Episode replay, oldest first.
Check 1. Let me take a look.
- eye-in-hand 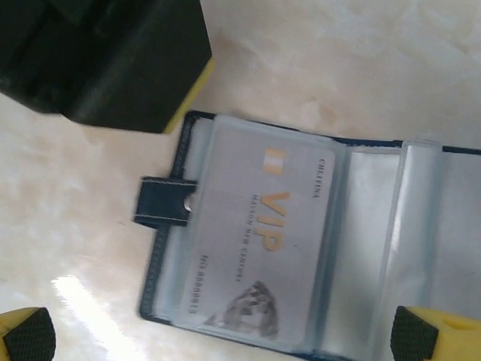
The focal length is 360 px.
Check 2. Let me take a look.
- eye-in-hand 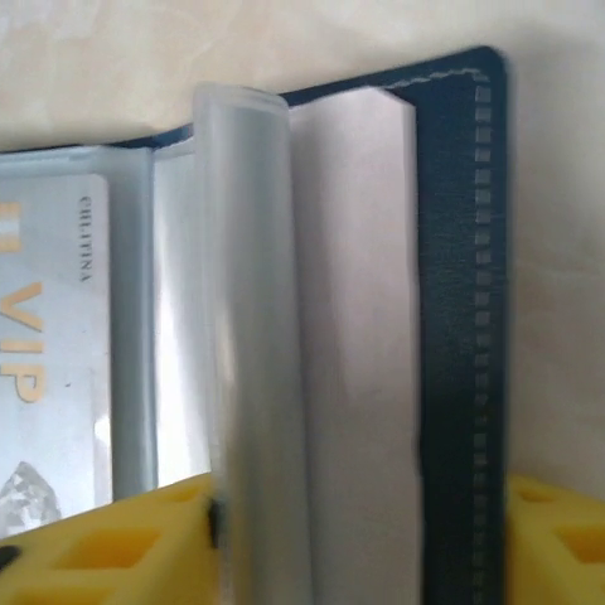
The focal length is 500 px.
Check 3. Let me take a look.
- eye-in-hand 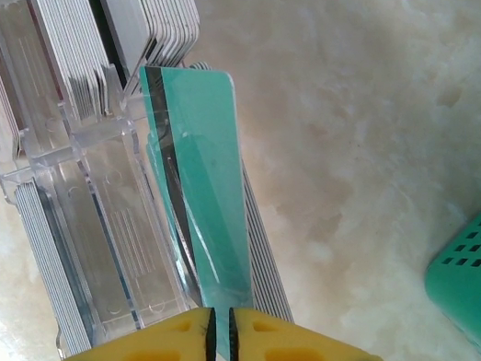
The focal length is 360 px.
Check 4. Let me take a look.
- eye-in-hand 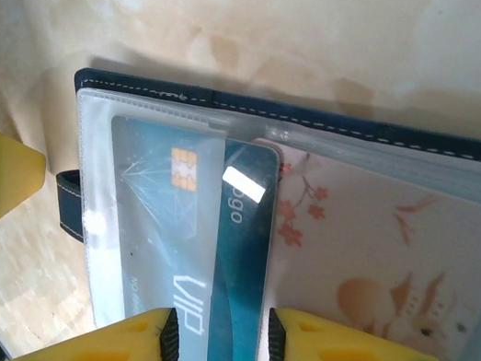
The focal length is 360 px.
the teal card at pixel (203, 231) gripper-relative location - 0.2 in to the left, 0.8 in up and 0.5 in forward.
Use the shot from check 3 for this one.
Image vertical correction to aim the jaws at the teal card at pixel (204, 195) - Up.
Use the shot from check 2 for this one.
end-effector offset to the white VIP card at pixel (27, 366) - 3.0 in to the left, 0.4 in up and 1.1 in forward.
